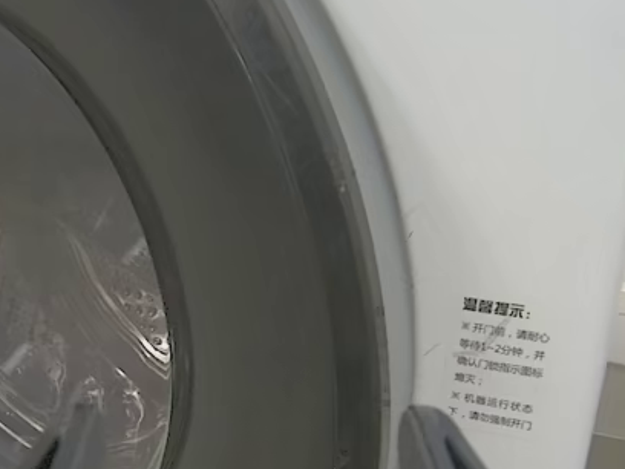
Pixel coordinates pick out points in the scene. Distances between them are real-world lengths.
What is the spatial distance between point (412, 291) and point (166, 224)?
9.0cm

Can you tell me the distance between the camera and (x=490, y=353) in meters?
0.266

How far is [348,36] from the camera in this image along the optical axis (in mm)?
256

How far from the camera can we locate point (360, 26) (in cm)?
25.3

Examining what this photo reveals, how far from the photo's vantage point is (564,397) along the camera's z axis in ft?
0.859

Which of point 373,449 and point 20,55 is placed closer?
point 373,449

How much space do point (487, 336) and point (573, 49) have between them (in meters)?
0.095

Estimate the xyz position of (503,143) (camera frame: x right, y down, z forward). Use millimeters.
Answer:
(59, -28, 248)

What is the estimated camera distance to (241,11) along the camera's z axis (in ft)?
0.723

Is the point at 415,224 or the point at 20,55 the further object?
the point at 20,55

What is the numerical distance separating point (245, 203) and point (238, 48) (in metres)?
0.047

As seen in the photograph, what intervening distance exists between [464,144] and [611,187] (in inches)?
1.78

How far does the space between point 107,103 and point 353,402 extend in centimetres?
13.1

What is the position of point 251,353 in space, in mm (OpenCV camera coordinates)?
(-21, 41, 256)

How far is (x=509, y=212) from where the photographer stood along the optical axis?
0.830 ft

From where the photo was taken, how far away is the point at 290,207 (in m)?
0.229

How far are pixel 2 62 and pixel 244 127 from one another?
14.8cm

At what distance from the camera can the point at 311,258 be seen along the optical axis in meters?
0.231

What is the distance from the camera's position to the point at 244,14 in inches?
8.68

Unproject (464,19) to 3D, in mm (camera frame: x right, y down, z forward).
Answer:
(45, -65, 242)
